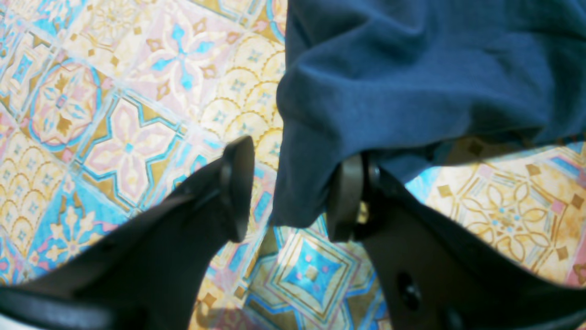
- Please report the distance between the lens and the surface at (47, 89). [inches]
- 9.3 in
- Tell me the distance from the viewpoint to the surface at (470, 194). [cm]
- 15.7 cm
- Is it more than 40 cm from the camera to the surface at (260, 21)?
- No
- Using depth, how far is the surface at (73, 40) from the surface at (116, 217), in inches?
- 7.3 in
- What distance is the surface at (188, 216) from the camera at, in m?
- 0.071 m
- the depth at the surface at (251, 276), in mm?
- 172 mm
